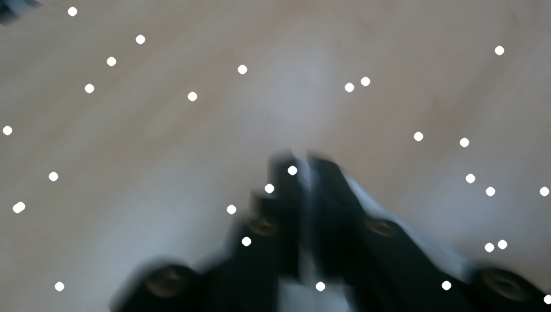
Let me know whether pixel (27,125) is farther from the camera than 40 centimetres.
No
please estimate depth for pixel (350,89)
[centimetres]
22.4 centimetres
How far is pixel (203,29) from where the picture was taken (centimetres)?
24.9 centimetres
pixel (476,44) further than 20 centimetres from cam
Yes
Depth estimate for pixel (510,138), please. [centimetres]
20.7 centimetres
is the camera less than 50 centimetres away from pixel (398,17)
Yes
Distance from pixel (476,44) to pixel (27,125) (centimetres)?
37.1 centimetres
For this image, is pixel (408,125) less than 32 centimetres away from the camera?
Yes
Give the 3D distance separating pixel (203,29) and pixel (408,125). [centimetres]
19.1 centimetres
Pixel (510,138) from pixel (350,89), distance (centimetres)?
12.2 centimetres
